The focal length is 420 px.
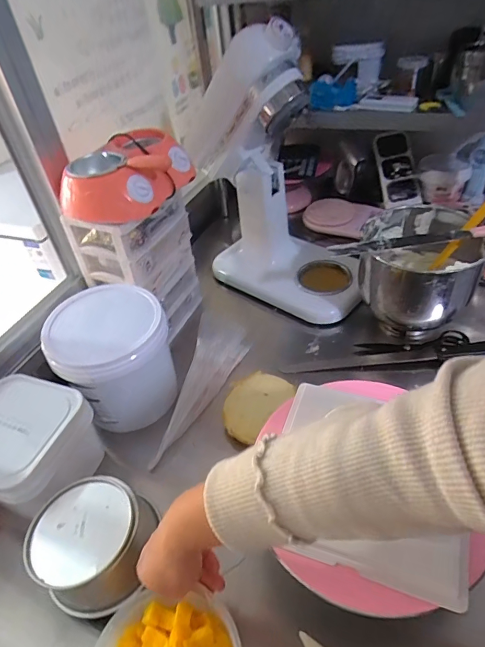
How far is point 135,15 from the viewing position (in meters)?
0.919

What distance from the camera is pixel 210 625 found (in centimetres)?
46.8

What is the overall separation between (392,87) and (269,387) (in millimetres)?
767

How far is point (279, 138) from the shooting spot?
1096 mm

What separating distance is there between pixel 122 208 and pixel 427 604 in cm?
67.7

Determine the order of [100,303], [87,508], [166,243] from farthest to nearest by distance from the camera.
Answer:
[166,243]
[100,303]
[87,508]

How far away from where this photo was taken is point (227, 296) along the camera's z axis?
1040 mm

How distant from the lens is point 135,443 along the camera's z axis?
2.604ft

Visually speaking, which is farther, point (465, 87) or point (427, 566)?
point (465, 87)

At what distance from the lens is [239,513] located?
354 millimetres

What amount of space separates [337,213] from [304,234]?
118 millimetres

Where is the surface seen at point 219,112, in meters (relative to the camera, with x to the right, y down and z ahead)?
(-0.045, -0.409, 0.813)

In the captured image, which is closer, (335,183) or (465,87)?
(465,87)

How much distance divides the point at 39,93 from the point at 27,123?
0.061 meters

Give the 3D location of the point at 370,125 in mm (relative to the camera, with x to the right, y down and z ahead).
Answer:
(285, -442, 936)

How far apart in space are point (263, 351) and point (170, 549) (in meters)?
0.667

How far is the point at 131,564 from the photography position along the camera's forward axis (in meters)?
0.546

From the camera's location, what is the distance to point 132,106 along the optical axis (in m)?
0.972

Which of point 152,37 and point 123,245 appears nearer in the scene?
point 123,245

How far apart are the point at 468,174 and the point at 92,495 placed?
1.126 metres

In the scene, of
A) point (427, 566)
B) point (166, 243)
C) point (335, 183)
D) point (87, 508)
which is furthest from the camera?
point (335, 183)

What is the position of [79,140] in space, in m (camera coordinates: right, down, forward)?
(-0.315, -0.355, 0.814)

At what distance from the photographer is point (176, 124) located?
3.720ft
